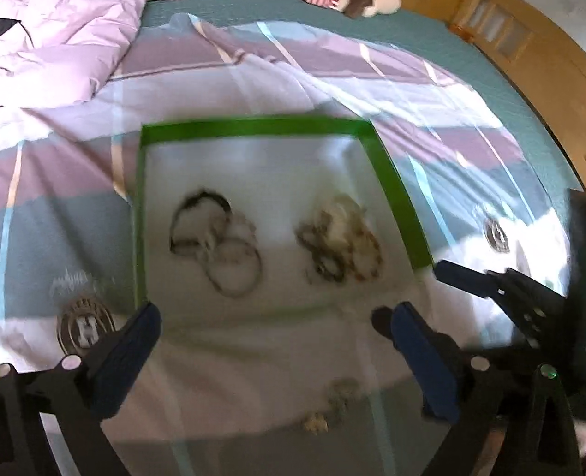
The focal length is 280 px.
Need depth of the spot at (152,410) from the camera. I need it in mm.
209 millimeters
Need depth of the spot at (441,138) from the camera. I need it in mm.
487 millimeters
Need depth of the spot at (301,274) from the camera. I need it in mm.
303 millimeters
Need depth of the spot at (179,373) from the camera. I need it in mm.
231 millimeters
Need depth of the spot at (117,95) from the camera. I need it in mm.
353 millimeters
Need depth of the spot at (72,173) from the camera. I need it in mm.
281 millimeters
